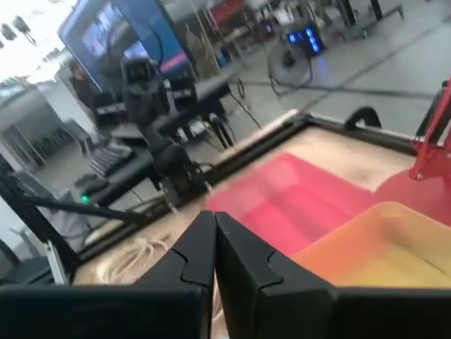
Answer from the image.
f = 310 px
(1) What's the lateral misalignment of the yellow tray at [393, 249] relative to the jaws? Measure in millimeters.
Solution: right 246 mm
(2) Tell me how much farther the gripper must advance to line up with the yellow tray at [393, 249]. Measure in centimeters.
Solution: 22.1 cm
